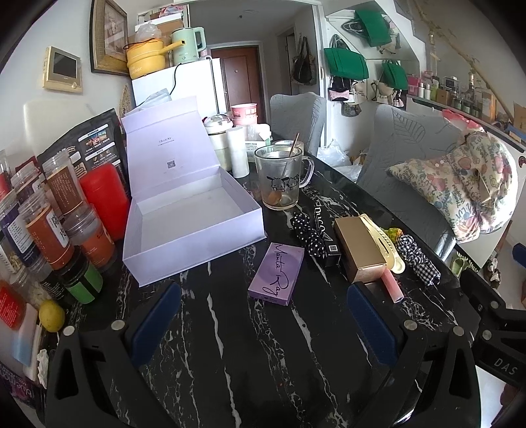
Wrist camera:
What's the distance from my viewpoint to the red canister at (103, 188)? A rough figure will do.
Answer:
12 in
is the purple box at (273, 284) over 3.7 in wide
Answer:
no
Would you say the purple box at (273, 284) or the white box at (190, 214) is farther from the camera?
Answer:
the white box
